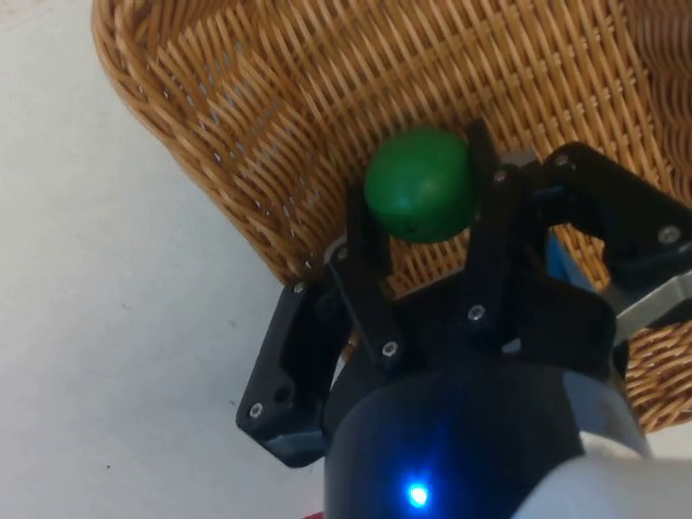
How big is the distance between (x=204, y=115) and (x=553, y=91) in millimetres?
138

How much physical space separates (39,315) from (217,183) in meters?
0.186

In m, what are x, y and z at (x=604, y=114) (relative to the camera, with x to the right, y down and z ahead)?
(0.105, -0.064, 0.272)

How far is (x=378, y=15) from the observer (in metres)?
0.247

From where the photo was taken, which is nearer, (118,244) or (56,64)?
(56,64)

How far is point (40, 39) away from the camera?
26.6 centimetres

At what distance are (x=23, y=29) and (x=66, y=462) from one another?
0.991 feet

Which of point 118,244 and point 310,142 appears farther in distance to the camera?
point 118,244

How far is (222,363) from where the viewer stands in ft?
1.278

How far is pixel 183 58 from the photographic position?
0.224 m

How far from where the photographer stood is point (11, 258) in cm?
33.9

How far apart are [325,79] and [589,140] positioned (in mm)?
114

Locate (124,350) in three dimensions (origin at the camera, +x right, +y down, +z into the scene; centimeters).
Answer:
(-12.9, 4.6, 38.2)

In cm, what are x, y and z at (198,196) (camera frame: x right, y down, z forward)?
(-7.1, -3.6, 31.4)

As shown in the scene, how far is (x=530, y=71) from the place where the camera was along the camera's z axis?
0.261 meters

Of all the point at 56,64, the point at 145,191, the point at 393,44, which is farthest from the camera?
the point at 145,191

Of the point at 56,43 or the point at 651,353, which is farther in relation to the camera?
the point at 651,353

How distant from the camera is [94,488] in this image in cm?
47.3

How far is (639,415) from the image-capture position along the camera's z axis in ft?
1.063

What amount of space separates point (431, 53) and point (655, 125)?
0.100 m

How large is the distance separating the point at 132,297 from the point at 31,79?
124 millimetres

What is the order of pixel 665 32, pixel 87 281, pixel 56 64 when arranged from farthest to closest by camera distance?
pixel 87 281 → pixel 56 64 → pixel 665 32

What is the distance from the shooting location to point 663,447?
0.443 metres
